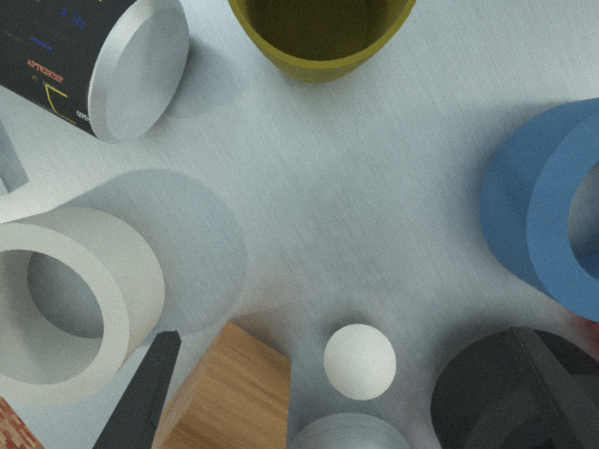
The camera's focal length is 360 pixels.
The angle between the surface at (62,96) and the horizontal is 38°.
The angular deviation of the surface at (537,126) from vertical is 0°.
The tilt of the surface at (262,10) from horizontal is 82°.
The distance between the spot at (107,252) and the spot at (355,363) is 0.14 m.
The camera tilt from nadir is 12°.
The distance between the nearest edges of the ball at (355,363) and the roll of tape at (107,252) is 0.11 m.
